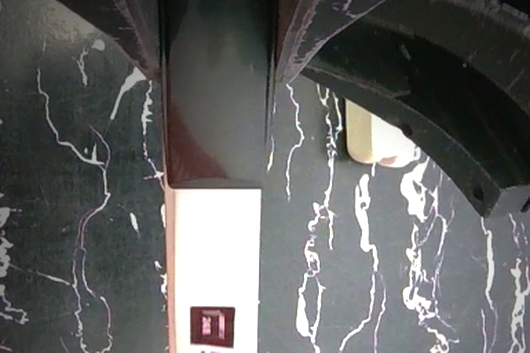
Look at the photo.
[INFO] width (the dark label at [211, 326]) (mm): 13
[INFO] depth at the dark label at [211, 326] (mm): 158
